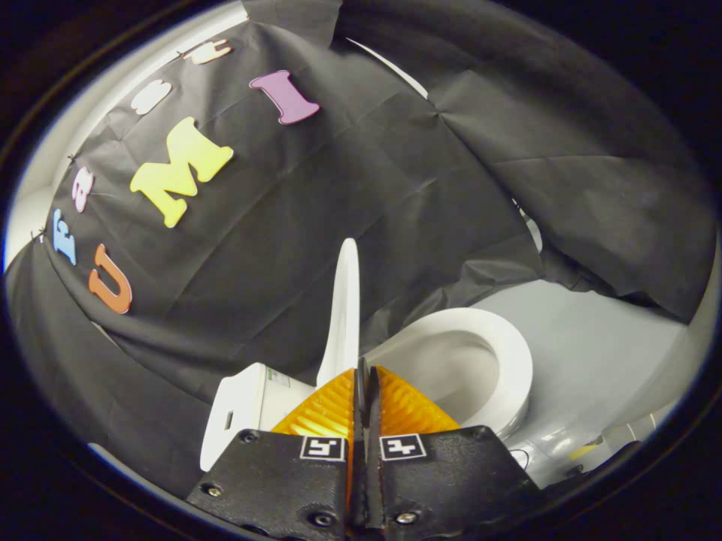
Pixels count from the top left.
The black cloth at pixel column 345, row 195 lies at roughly 902 mm from the camera.
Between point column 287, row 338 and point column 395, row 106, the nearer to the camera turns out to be point column 395, row 106.
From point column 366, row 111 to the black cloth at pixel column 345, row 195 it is 408 mm.
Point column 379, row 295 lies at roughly 1145 mm from the camera.
